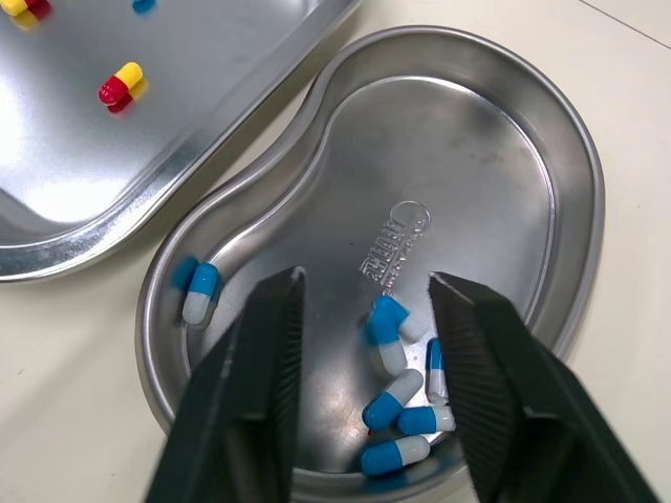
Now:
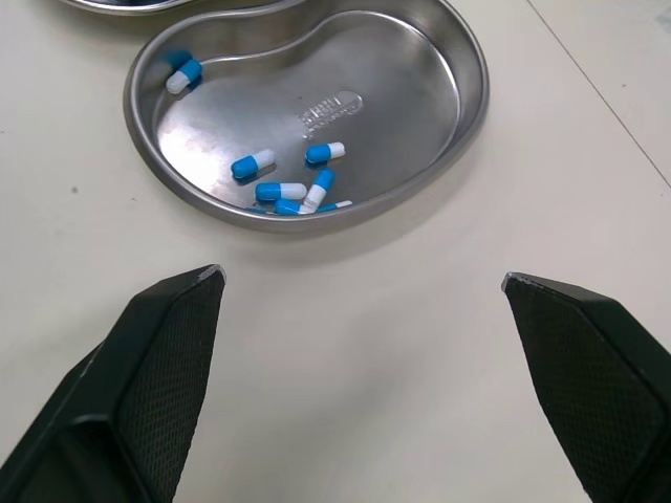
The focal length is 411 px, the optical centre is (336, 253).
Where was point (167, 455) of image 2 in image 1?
on the gripper
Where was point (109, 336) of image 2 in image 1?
on the gripper
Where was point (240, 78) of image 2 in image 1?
[267, 252]
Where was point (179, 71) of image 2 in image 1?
[192, 292]
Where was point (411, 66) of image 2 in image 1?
[461, 132]
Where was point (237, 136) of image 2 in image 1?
hidden
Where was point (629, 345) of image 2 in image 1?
on the gripper
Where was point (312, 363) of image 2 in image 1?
out of view
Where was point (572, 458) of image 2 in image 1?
on the gripper
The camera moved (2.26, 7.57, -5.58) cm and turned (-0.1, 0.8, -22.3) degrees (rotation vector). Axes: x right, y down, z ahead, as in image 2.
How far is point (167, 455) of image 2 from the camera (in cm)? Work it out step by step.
Same point in image 1: it moves with the camera, so can't triangulate
Depth ≈ 6.6 cm
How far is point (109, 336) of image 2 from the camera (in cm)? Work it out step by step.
Same point in image 1: it moves with the camera, so can't triangulate
Depth ≈ 6.3 cm
